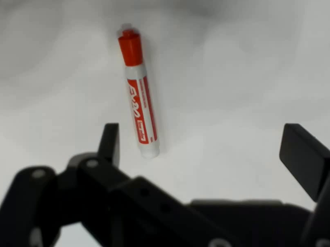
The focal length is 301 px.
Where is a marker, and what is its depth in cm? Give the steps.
Pixel: (141, 104)
Edge pixels: (127, 26), (150, 157)
Size in the image = sqrt((150 - 127)^2 + (157 - 26)^2) = 133 px
Actual size: about 12.5 cm
Distance from the camera = focal length * actual size / size in the image = 301 * 12.5 / 133 = 28.3 cm
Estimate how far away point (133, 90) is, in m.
0.260
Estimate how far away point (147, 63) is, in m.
0.264
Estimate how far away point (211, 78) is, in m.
0.270
